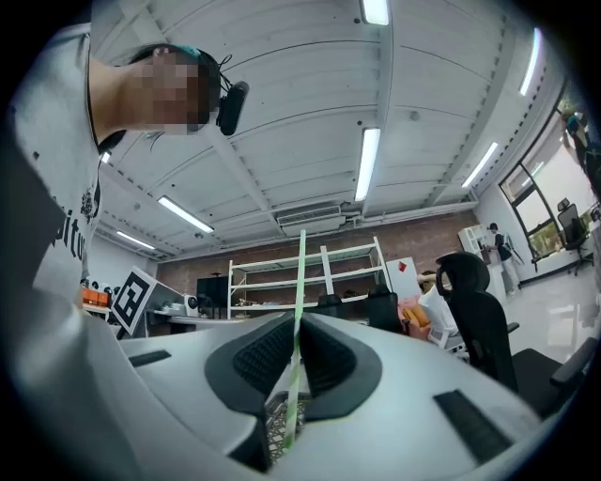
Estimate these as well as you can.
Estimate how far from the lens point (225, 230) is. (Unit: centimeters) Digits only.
293.6
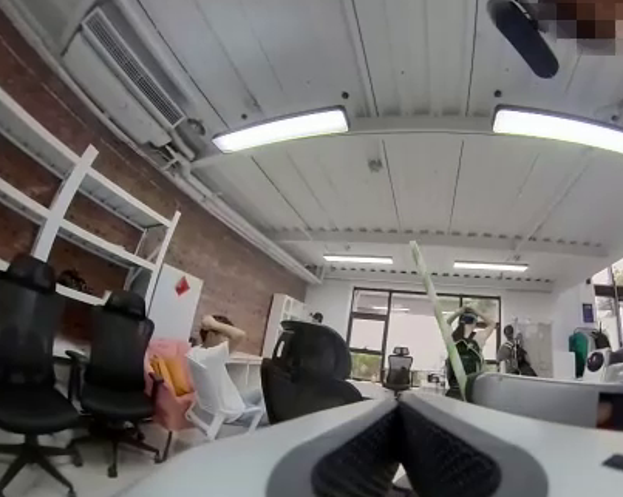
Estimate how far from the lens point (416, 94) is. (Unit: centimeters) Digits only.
141.4
